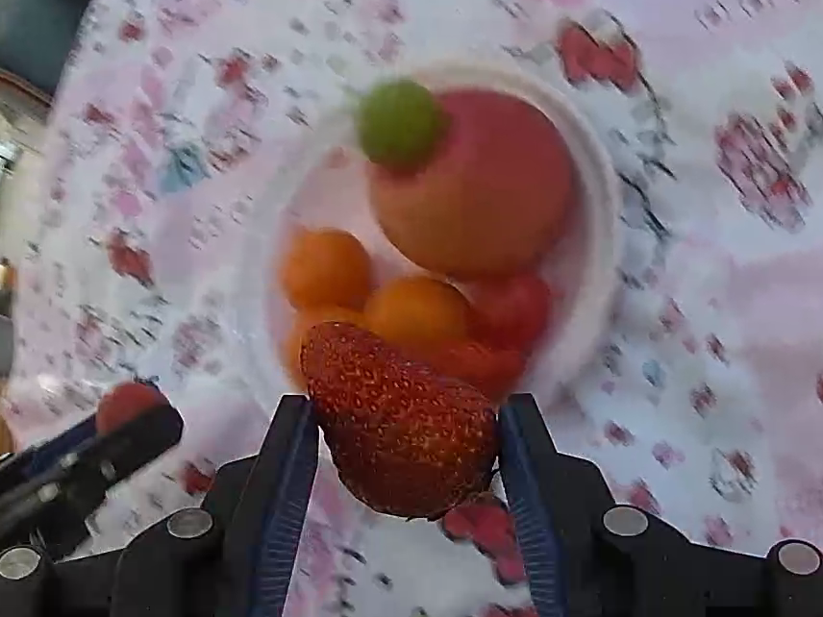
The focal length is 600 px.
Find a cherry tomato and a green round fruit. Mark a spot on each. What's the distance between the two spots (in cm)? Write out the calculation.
Cherry tomato: pixel (513, 309), depth ≈ 22.7 cm
Green round fruit: pixel (401, 123), depth ≈ 20.4 cm
Offset across the image ≈ 8.0 cm
Depth offset = 22.7 - 20.4 = 2.3 cm
Total distance = sqrt(offset across the image^2 + depth offset^2) = sqrt(8.0^2 + 2.3^2) = 8.3 cm
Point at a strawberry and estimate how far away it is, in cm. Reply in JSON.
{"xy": [411, 435], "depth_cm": 11.4}
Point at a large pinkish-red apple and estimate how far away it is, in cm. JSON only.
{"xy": [491, 197], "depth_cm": 21.1}
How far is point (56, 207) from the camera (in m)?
0.440
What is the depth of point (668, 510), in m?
0.179
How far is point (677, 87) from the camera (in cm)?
22.2
